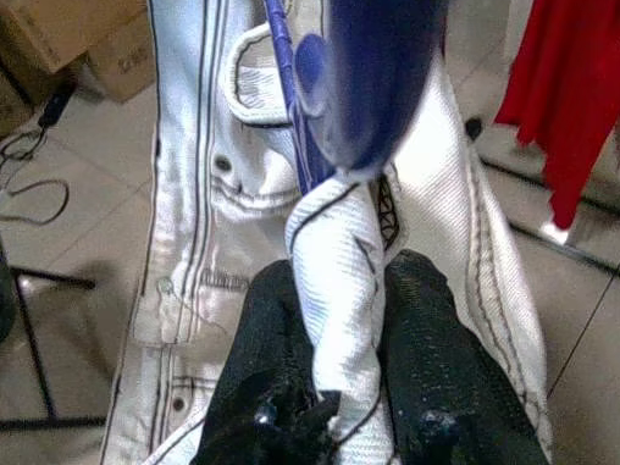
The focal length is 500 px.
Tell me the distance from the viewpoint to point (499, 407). 0.057 meters.
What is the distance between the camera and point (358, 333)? 0.061 meters.
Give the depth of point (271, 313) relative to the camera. 0.071 meters.
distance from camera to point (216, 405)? 0.063 meters.
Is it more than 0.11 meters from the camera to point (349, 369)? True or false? False.
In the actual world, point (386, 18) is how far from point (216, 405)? 0.062 meters.
